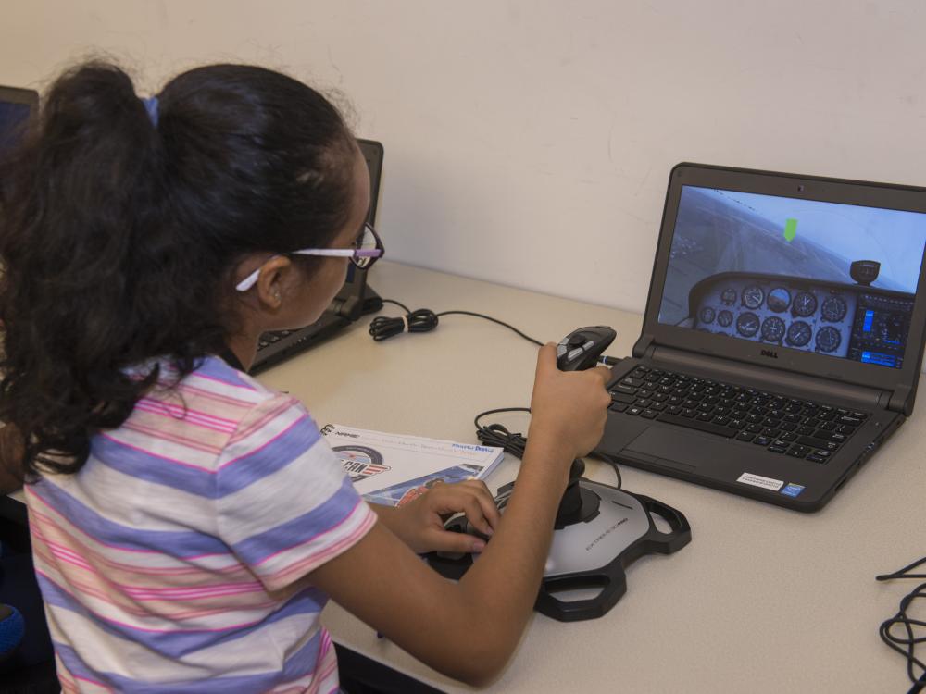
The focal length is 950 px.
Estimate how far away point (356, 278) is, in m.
1.435
